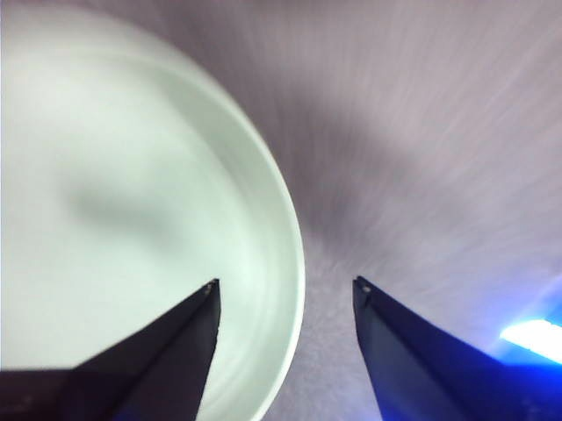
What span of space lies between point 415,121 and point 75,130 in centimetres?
14.9

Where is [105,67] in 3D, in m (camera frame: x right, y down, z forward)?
(-0.074, -0.059, 0.164)

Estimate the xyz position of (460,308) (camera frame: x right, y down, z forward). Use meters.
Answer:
(0.077, 0.043, 0.178)

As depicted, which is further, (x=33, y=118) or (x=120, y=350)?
(x=33, y=118)

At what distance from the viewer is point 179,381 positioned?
9.4 cm

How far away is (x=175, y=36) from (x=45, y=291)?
0.133 m

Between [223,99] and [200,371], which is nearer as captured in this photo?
[200,371]

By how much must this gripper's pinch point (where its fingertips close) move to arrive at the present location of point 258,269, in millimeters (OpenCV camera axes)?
(-12, -2, 39)

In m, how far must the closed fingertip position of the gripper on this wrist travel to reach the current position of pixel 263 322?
0.046

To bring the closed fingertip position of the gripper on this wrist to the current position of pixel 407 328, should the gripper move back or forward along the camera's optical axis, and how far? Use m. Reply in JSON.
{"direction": "back", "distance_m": 0.038}

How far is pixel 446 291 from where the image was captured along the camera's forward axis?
178 millimetres

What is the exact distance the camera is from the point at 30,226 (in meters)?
0.187

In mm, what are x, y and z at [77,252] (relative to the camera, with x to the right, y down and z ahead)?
(-97, 19, 186)

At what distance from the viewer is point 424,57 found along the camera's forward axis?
0.168 m

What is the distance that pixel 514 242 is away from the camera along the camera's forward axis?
0.173m

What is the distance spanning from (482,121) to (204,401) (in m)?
0.174

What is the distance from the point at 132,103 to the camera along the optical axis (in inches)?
6.71

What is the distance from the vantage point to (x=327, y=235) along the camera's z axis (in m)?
0.179

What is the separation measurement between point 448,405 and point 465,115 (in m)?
0.132

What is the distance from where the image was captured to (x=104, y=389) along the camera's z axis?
0.064 meters

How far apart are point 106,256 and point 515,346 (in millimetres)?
188

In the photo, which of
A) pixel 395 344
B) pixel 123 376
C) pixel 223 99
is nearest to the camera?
pixel 123 376

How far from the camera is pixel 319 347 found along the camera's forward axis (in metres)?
0.185

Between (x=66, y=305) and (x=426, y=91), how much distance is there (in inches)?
7.47

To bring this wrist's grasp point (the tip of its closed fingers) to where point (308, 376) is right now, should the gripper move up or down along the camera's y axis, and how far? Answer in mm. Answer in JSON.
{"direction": "down", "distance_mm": 50}

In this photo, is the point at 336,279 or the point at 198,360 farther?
the point at 336,279

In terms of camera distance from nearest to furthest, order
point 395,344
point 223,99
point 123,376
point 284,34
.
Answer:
point 123,376 → point 395,344 → point 223,99 → point 284,34
